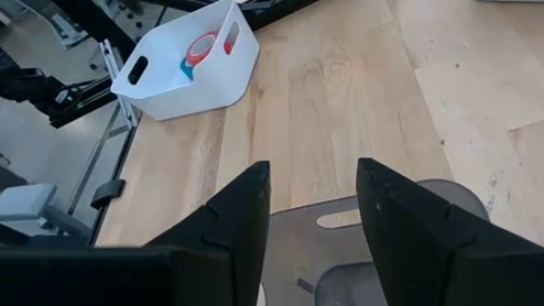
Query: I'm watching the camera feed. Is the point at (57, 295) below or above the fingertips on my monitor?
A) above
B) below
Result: B
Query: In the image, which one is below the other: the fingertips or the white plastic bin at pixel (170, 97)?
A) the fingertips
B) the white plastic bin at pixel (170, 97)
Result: A
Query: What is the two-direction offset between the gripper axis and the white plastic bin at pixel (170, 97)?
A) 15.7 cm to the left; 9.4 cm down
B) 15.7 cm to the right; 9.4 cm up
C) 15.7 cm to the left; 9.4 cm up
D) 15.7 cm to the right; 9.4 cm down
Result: A
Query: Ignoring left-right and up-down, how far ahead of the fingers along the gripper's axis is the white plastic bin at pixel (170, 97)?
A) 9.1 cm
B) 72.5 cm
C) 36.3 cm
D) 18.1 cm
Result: C
